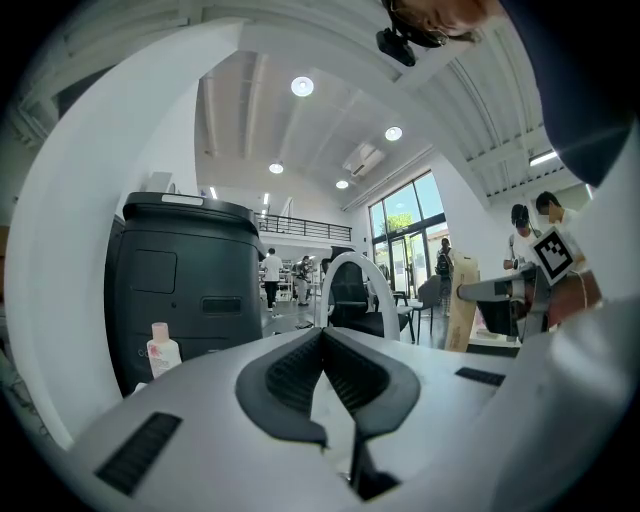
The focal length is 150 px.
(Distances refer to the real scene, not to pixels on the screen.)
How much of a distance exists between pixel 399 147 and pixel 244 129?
521.9cm

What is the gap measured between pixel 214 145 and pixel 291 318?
6126 millimetres

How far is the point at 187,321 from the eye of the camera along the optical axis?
13.06 inches

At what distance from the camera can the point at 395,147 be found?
4199 millimetres

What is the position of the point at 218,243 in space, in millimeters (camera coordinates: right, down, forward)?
(-327, -41, 430)

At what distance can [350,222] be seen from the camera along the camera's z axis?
7039 millimetres

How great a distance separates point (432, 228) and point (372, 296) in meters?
4.148

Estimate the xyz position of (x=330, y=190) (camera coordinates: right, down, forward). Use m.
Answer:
(0.447, -2.997, 6.523)

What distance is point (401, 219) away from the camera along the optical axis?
5.069m

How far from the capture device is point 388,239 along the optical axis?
5.516 m

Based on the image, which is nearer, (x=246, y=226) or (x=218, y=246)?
(x=218, y=246)

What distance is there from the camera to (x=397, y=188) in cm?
489.9

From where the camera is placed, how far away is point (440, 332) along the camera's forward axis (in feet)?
5.815

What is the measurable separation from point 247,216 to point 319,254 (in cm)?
565.5

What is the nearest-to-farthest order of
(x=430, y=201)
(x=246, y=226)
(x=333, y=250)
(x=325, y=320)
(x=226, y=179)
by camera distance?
(x=325, y=320) → (x=246, y=226) → (x=333, y=250) → (x=430, y=201) → (x=226, y=179)

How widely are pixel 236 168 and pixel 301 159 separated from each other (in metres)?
2.474

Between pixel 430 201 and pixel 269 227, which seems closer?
pixel 430 201

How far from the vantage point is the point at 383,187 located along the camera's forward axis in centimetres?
520.2

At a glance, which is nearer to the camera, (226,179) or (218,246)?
(218,246)

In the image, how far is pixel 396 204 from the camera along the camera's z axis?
17.196ft

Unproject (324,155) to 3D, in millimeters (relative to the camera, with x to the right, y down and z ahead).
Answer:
(139, -3657, 4870)

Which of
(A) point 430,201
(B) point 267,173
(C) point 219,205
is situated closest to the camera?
(C) point 219,205

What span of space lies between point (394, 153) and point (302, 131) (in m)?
3.181
